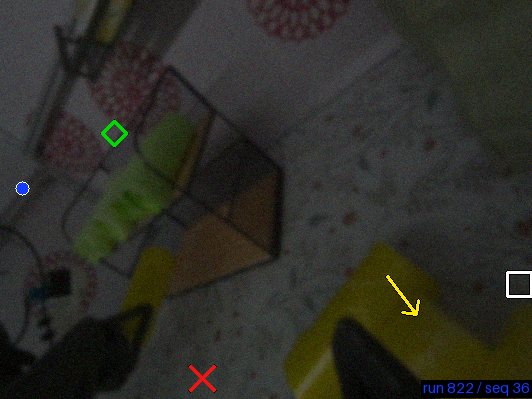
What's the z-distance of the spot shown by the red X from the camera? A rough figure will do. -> ~15 inches
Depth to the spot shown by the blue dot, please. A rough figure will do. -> ~25 inches
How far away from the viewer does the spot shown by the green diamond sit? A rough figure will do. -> ~25 inches
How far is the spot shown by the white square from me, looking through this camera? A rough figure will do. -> ~9 inches
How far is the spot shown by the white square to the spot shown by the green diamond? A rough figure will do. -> ~28 inches
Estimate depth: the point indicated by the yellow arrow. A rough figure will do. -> ~8 inches
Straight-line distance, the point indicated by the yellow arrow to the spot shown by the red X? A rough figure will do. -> ~12 inches
